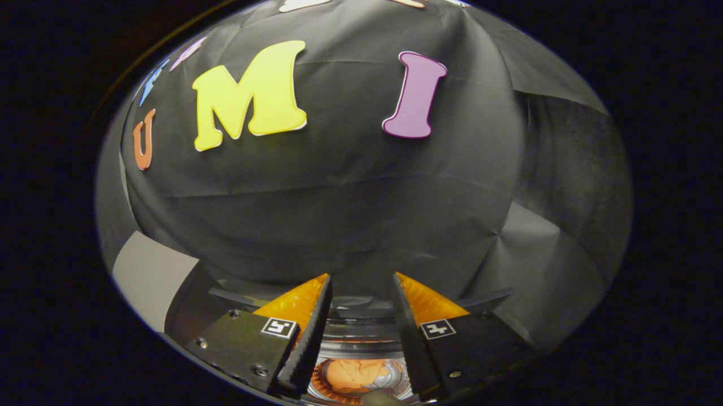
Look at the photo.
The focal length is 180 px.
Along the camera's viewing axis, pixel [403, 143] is 45 centimeters out.
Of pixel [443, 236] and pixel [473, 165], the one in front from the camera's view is pixel [473, 165].
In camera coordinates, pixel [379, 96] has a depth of 35 centimeters.
